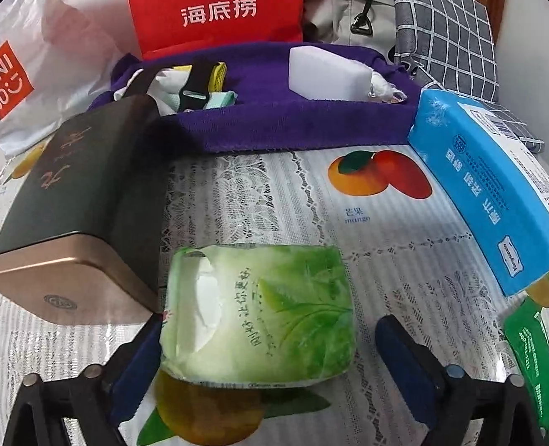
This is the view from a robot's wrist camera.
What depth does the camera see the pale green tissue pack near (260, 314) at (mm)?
Roughly 92 mm.
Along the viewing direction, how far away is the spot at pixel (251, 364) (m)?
Roughly 0.082 m.
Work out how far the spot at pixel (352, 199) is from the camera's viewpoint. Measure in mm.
Roughly 157 mm.
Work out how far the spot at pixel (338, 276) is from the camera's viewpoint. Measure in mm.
Roughly 102 mm.
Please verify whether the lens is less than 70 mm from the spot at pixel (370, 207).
No.
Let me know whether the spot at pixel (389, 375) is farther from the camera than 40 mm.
Yes.
